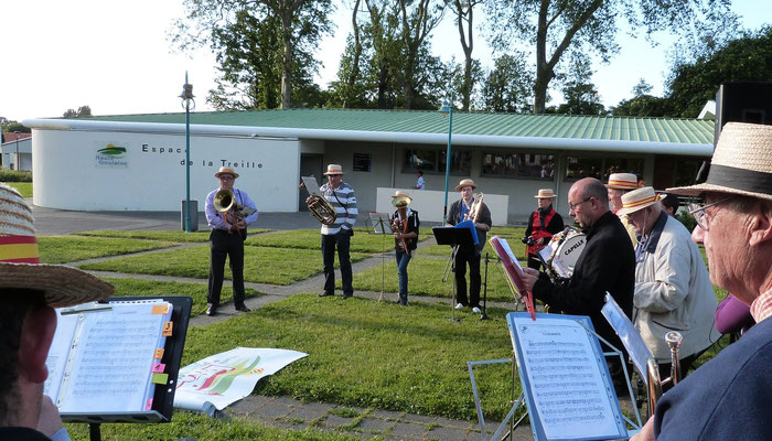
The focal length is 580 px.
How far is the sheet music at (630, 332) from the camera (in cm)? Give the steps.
Endpoints: (607, 292), (647, 384)
Real span ≈ 42.8 cm
Apparent span = √((647 − 607)² + (384 − 292)²) = 100 px
Distance from the camera = focal length × real span ÷ apparent span = 580 × 42.8 ÷ 100 = 248.2 cm
